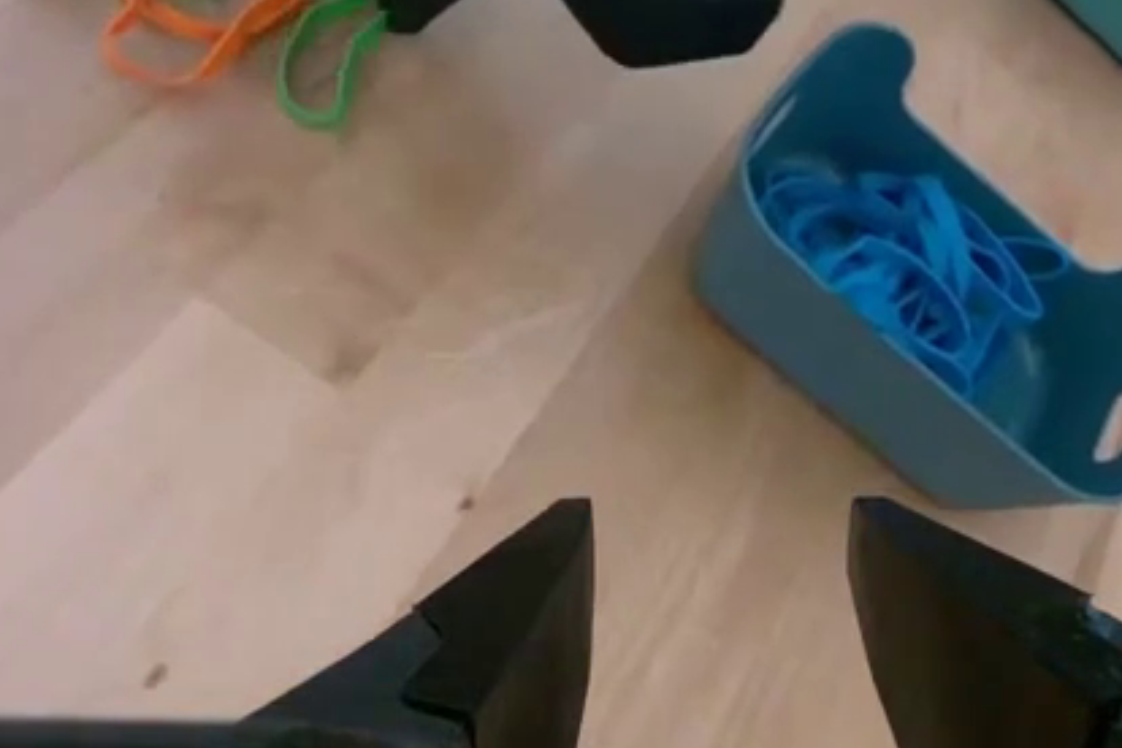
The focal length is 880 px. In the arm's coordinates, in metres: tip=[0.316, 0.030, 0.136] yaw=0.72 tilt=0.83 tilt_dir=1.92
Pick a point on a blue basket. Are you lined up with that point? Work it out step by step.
Blue basket: at (993, 448)
Where the gripper would land if it went straight down: (484, 669)
Error right in the image ~ 0.126 m
Error up in the image ~ 0.059 m
Image right, in the arm's axes = (cos(yaw), sin(yaw)) = (cos(0.72), sin(0.72)) = (0.752, 0.659)
Image up, in the arm's axes = (-sin(yaw), cos(yaw)) = (-0.659, 0.752)
Move = error right * image right + error up * image up = 0.126 * (0.752, 0.659) + 0.059 * (-0.659, 0.752) = (0.056, 0.127) m
Target = tip + move = (0.316, 0.030) + (0.056, 0.127) = (0.372, 0.157) m
Length of the move = sqrt(0.056**2 + 0.127**2) = 0.139 m
Lined up (within 0.02 m)? 0.139 >= 0.02, so no
